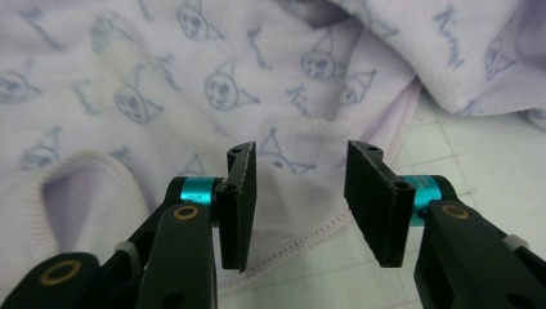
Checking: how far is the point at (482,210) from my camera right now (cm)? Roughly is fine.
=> The camera is 14 cm from the point at (482,210).
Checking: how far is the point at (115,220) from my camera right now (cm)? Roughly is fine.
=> The camera is 12 cm from the point at (115,220).
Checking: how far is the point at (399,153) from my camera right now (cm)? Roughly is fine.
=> The camera is 14 cm from the point at (399,153).
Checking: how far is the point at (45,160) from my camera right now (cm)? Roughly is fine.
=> The camera is 14 cm from the point at (45,160).
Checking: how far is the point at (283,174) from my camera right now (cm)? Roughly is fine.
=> The camera is 14 cm from the point at (283,174).
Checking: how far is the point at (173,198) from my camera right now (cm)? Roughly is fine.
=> The camera is 8 cm from the point at (173,198).
